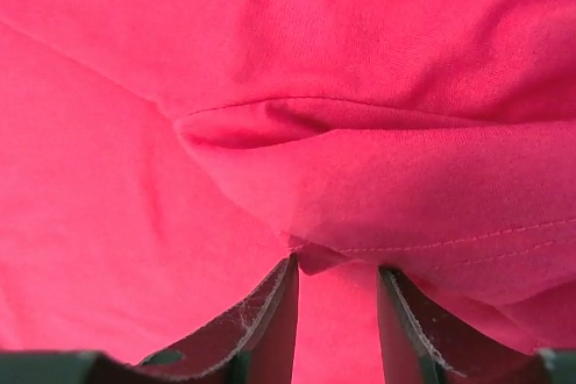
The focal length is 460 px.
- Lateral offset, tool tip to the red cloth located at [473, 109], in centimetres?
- Right 3.6cm.
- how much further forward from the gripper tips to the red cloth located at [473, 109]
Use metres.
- 0.016m.
